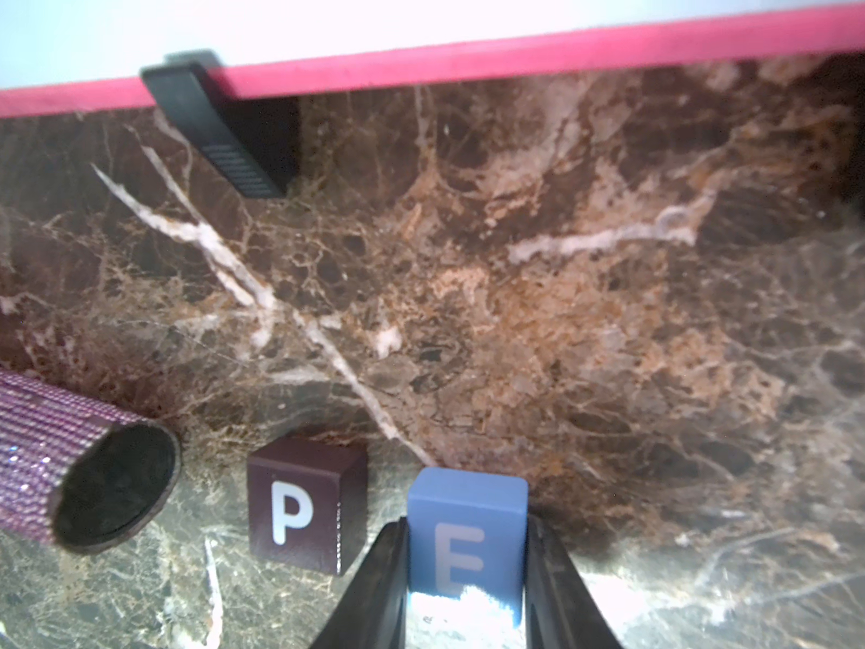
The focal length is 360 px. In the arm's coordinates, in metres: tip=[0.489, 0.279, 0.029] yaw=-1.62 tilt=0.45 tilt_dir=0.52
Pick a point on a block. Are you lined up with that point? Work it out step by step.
Block: pixel (308, 478)
Spot straight below the gripper: (465, 540)
Offset right in the picture ≈ -0.044 m
Offset up in the picture ≈ 0.012 m
Picture right, in the arm's axes = (cos(yaw), sin(yaw)) = (cos(-1.62), sin(-1.62)) = (-0.049, -0.999)
Picture up, in the arm's axes = (-sin(yaw), cos(yaw)) = (0.999, -0.049)
Move = offset right × picture right + offset up × picture up = -0.044 × (-0.049, -0.999) + 0.012 × (0.999, -0.049) = (0.014, 0.043) m
Target = tip + move = (0.489, 0.279) + (0.014, 0.043) = (0.503, 0.322) m
Length of the move = √(0.014² + 0.043²) = 0.045 m
Lined up (within 0.02 m)? 0.045 ≥ 0.02, so no
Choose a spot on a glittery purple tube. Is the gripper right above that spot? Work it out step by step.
Glittery purple tube: pixel (63, 469)
Spot straight below the gripper: (465, 540)
Offset right in the picture ≈ -0.107 m
Offset up in the picture ≈ 0.014 m
Picture right, in the arm's axes = (cos(yaw), sin(yaw)) = (cos(-1.62), sin(-1.62)) = (-0.049, -0.999)
Picture up, in the arm's axes = (-sin(yaw), cos(yaw)) = (0.999, -0.049)
Move = offset right × picture right + offset up × picture up = -0.107 × (-0.049, -0.999) + 0.014 × (0.999, -0.049) = (0.019, 0.106) m
Target = tip + move = (0.489, 0.279) + (0.019, 0.106) = (0.508, 0.385) m
Length of the move = √(0.019² + 0.106²) = 0.108 m
Lined up (within 0.02 m)? 0.108 ≥ 0.02, so no
